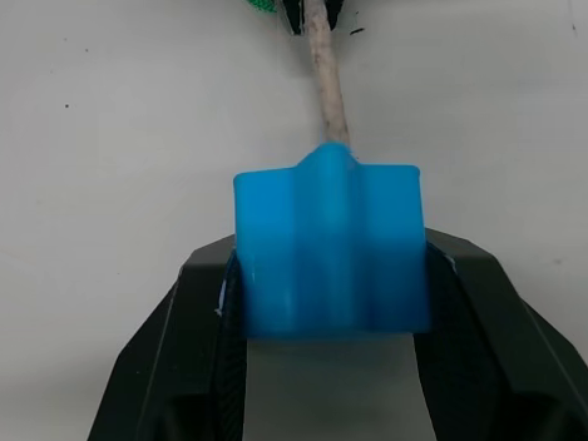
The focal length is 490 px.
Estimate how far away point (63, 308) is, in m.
0.097
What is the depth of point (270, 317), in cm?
7.7
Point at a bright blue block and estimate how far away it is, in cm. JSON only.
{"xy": [329, 226], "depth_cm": 7.4}
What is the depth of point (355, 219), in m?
0.077
